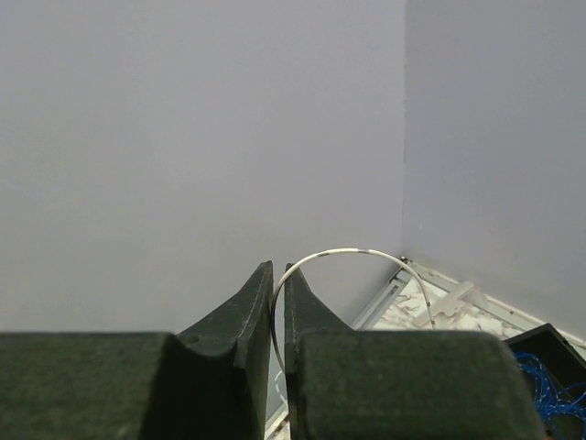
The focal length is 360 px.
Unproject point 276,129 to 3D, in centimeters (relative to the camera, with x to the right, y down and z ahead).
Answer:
(-2.0, -10.1, 38.3)

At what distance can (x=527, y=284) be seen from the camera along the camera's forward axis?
0.620 meters

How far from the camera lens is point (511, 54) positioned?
1.405 ft

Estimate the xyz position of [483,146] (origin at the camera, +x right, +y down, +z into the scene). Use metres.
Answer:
(0.277, -0.115, 0.524)

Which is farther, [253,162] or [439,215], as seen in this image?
[439,215]

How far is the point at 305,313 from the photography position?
89mm

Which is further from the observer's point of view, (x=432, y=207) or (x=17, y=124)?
(x=432, y=207)

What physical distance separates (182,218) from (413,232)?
1.762 ft

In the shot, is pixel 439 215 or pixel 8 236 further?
pixel 439 215

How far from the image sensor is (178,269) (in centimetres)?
35.8

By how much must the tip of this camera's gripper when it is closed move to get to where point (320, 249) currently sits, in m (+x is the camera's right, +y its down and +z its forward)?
(0.043, 0.019, 0.392)

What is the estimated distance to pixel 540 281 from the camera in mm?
599

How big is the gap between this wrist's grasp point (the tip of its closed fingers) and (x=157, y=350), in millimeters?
117

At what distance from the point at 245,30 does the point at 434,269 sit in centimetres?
62.9

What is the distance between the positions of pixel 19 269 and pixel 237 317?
0.246 metres

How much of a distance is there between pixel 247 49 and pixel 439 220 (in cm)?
49.5

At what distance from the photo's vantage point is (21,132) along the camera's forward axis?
0.734ft

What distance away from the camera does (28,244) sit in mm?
250

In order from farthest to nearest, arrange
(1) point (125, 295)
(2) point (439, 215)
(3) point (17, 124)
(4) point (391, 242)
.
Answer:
(4) point (391, 242)
(2) point (439, 215)
(1) point (125, 295)
(3) point (17, 124)

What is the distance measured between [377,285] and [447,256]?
0.507 ft

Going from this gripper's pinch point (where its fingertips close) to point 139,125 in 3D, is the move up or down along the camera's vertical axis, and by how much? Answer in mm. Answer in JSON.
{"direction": "up", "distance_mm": 95}

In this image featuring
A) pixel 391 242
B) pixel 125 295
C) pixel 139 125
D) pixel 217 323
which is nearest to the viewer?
pixel 217 323

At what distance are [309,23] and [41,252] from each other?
31.5cm

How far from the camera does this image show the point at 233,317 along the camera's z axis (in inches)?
3.41

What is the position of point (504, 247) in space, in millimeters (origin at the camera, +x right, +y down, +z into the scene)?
(356, 38, 607)

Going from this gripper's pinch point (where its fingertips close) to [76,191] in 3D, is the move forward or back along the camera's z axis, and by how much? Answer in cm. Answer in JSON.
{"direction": "forward", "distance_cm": 11.0}

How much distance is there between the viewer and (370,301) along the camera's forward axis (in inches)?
30.03
